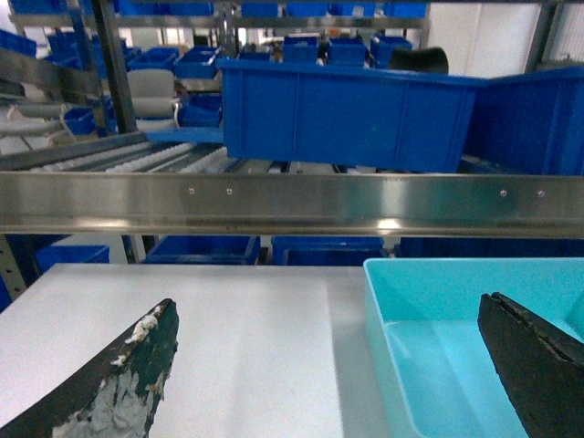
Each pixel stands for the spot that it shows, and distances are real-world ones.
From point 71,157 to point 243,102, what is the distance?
0.519 metres

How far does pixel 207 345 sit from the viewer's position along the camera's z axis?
0.474 m

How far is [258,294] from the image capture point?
568 millimetres

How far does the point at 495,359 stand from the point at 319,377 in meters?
0.359

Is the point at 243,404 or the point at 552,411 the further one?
the point at 243,404

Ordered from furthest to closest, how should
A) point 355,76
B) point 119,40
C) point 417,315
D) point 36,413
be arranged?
point 119,40 → point 355,76 → point 417,315 → point 36,413

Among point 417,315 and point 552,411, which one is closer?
point 552,411

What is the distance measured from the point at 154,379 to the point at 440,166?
27.03 inches

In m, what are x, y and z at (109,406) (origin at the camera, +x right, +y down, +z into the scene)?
(-0.036, 0.034, 0.070)

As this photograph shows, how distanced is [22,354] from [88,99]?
0.984m

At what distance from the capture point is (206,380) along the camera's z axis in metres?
0.427

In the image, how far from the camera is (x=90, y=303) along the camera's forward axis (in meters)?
0.553

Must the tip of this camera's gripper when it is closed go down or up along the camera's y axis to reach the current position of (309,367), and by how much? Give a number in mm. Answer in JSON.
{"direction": "down", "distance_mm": 145}

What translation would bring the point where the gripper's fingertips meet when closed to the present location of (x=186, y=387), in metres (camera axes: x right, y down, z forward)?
(-0.137, 0.159, 0.317)

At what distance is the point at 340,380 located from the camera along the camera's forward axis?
42.5cm

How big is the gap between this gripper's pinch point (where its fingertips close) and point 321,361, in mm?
376

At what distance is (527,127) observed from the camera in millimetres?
606

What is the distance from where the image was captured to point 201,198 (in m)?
0.551

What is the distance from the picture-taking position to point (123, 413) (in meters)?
0.074

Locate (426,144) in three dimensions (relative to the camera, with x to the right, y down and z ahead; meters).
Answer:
(0.230, -0.152, 0.670)

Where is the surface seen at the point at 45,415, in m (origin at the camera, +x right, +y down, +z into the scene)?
(-0.043, 0.032, 0.062)

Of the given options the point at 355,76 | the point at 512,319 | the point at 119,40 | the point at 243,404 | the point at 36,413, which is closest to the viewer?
the point at 36,413

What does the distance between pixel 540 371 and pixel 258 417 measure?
1.179ft

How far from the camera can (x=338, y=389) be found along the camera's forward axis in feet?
1.357

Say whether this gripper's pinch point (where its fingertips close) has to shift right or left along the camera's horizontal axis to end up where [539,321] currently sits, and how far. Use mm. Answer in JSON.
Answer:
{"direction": "right", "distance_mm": 46}

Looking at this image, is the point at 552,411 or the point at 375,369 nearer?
the point at 552,411
